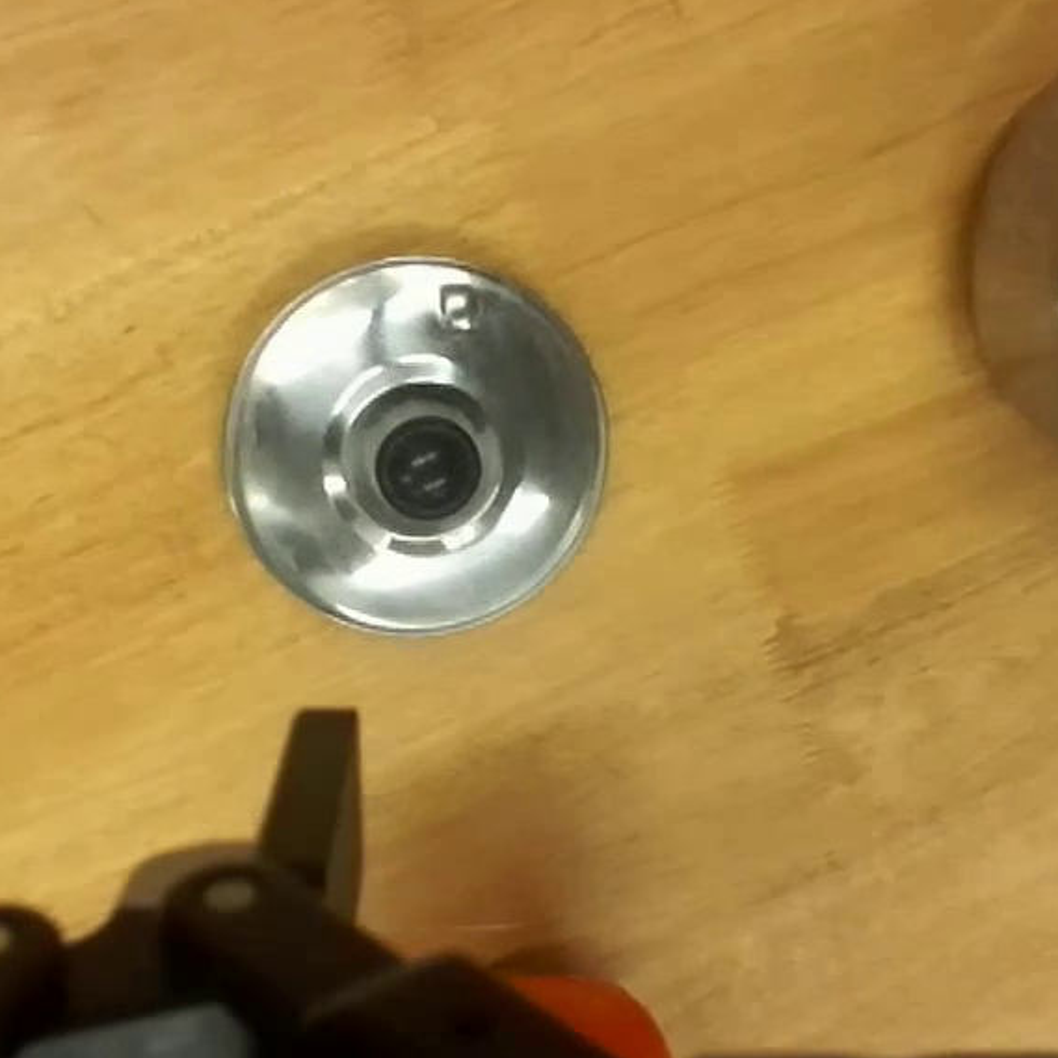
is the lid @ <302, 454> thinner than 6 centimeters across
nope

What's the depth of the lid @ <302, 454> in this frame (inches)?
about 13.0 inches

